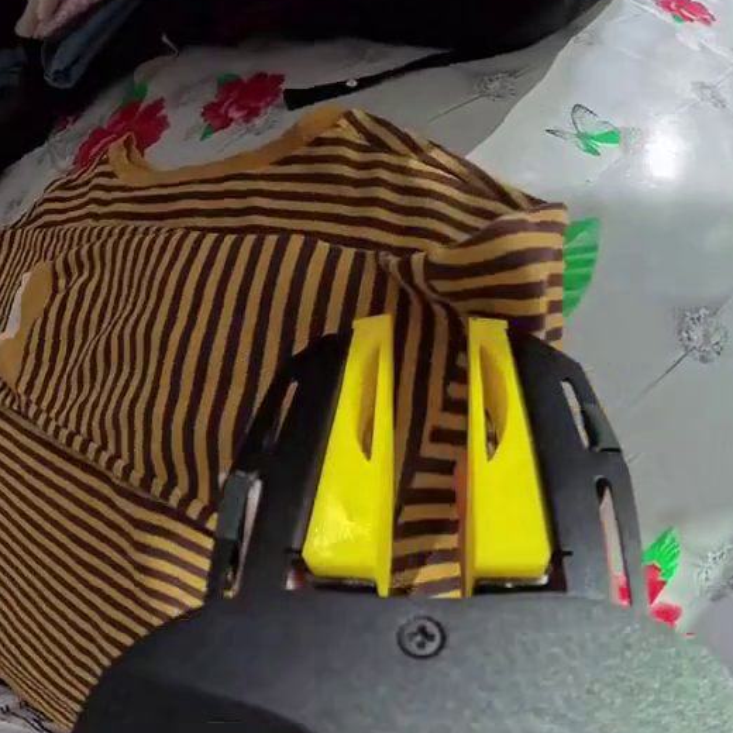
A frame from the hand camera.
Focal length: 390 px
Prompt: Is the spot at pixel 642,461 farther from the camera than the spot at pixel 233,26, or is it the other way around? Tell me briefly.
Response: The spot at pixel 233,26 is farther.

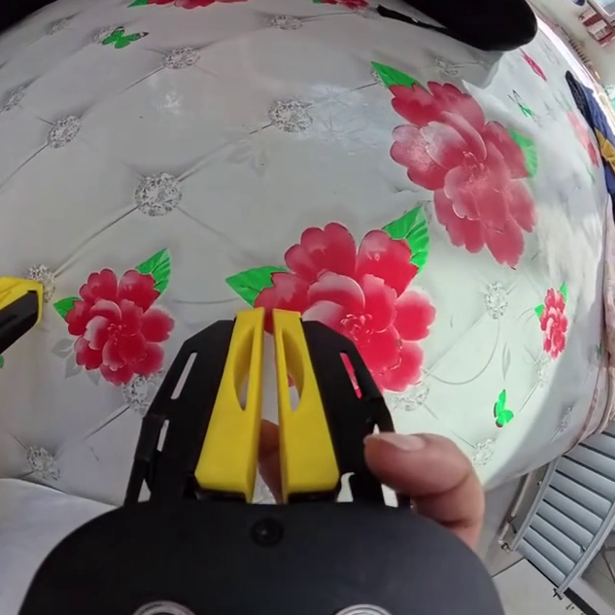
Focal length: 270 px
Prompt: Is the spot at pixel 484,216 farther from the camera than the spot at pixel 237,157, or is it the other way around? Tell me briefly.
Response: The spot at pixel 484,216 is farther.

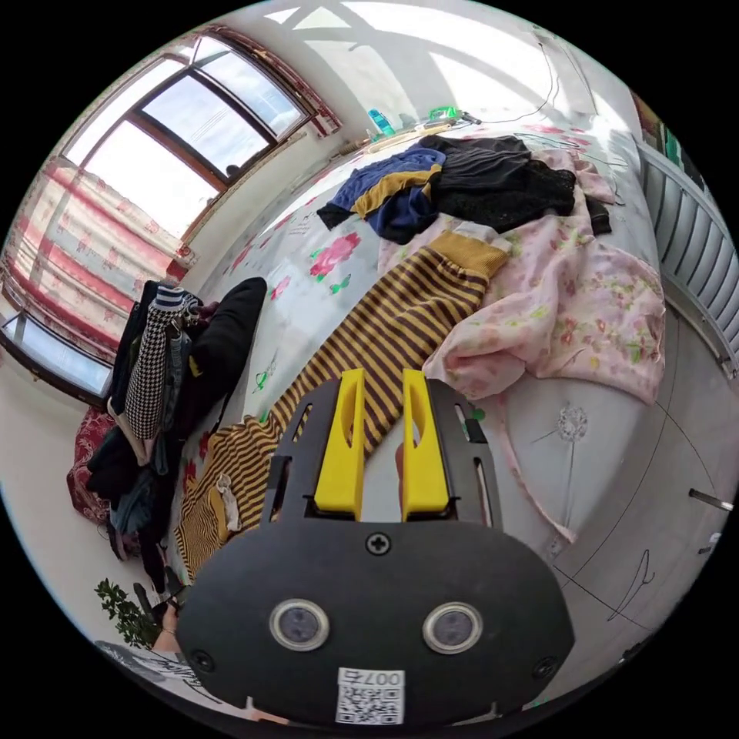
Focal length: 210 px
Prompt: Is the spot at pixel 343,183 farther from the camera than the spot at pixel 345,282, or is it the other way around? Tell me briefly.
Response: The spot at pixel 343,183 is farther.

